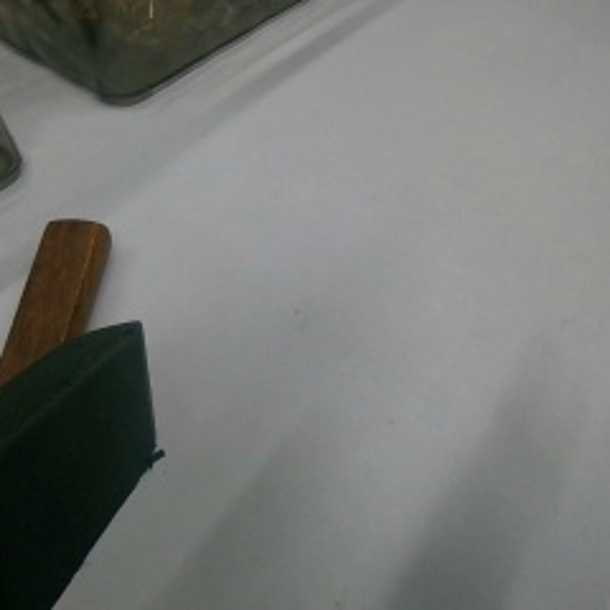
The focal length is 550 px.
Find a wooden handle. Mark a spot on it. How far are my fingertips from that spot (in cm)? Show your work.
Where the fingertips would meet: at (410, 341), depth ≈ 11.4 cm
Wooden handle: at (59, 298), depth ≈ 13.3 cm
Forward = object depth - fingertip depth = 13.3 - 11.4 = 1.9 cm
Right of the fingertips ≈ -8.3 cm
Down from the fingertips ≈ -0.9 cm
Total distance = √(forward² + right² + down²) = √(1.9² + (-8.3)² + (-0.9)²) = 8.6 cm
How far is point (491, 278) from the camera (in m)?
0.166
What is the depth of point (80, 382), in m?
0.070
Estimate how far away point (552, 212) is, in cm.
18.6
